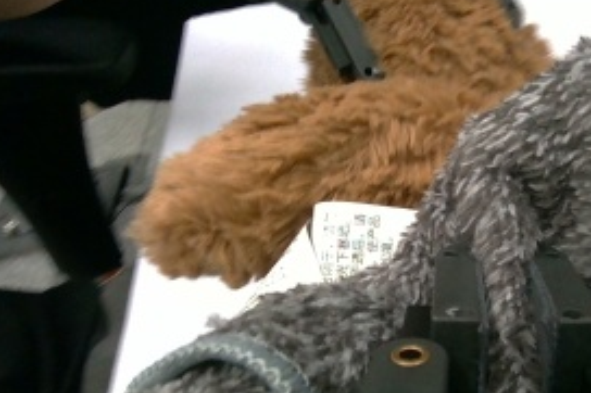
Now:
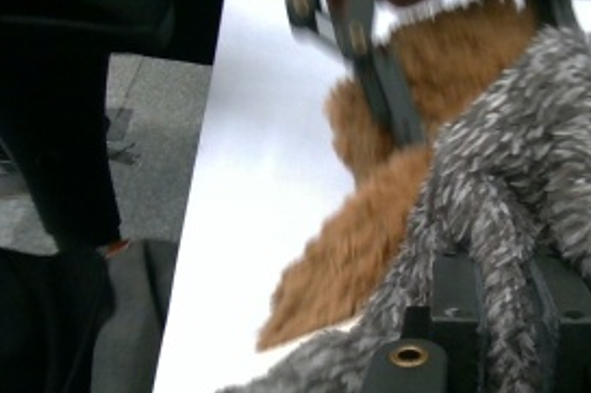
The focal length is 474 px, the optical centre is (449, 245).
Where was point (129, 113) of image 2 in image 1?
[146, 159]
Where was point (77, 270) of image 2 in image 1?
[72, 300]
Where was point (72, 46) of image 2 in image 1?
[39, 91]
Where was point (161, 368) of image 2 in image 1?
[120, 370]
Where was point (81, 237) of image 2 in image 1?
[88, 273]
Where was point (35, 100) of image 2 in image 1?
[20, 148]
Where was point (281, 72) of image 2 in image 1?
[237, 87]
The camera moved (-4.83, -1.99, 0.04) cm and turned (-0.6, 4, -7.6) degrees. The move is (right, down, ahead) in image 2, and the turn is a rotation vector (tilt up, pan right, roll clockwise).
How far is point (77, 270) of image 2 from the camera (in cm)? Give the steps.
Match in image 1: (72, 300)
Lens distortion: small
Corrected for the turn = (72, 300) rotated by (0.6, -4, 7.6) degrees = (11, 243)
Shift in x = 11 - 77 = -66 px
Pixels from centre = 11 - 449 = -438 px
Depth = (focal length · move right - pixels from centre · move ahead) / shift = (474 · (-4.83) - (-438) · 0.04) / (-66) = (-2289.42 - (-17.52)) / (-66) = -2271.9 / (-66) = 34.4 cm
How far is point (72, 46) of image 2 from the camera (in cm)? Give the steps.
Match in image 1: (39, 91)
Lens distortion: small
Corrected for the turn = (39, 91) rotated by (0.6, -4, 7.6) degrees = (2, 16)
Shift in x = 2 - 72 = -70 px
Pixels from centre = 2 - 449 = -447 px
Depth = (focal length · move right - pixels from centre · move ahead) / shift = (474 · (-4.83) - (-447) · 0.04) / (-70) = (-2289.42 - (-17.88)) / (-70) = -2271.54 / (-70) = 32.5 cm
